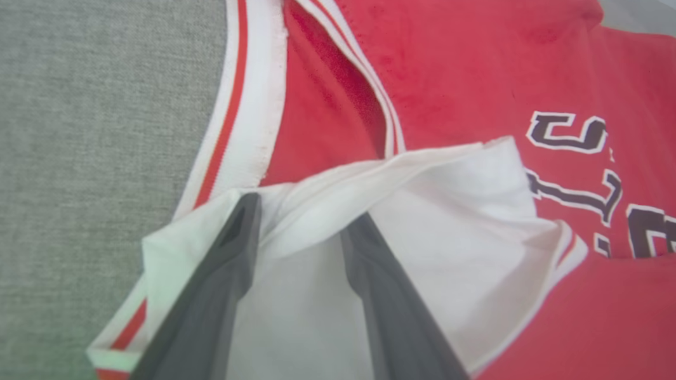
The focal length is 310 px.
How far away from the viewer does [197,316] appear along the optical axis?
0.211 feet

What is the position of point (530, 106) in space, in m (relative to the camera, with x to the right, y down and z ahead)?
(0.100, -0.044, 0.166)

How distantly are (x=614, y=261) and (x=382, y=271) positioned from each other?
152mm

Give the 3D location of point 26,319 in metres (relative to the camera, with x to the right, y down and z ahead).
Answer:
(-0.085, 0.036, 0.076)

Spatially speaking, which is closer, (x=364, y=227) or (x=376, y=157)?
(x=364, y=227)

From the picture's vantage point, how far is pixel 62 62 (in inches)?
3.70

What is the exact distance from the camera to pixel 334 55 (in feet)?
0.422

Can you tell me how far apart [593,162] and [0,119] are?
256 millimetres

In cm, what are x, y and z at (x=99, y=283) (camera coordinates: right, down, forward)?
(-6.9, 2.7, 8.4)

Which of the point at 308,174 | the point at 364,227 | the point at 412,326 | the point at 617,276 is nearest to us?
the point at 412,326

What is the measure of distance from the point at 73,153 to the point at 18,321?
0.050 meters

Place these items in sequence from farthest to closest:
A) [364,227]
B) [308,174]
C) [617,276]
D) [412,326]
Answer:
[617,276]
[308,174]
[364,227]
[412,326]

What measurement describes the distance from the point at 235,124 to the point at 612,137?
205 mm

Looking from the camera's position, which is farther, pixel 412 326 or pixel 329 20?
pixel 329 20

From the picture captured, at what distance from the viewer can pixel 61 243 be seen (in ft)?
0.271

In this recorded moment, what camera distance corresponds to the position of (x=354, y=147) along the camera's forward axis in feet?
0.399

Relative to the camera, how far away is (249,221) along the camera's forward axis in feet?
0.286

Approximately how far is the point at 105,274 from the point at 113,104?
2.20 inches

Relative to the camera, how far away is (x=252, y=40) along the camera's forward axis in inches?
4.77

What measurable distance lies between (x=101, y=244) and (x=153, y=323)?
2.8cm

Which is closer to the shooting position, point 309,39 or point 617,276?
point 309,39

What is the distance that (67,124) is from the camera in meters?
0.090

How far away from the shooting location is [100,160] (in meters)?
0.091
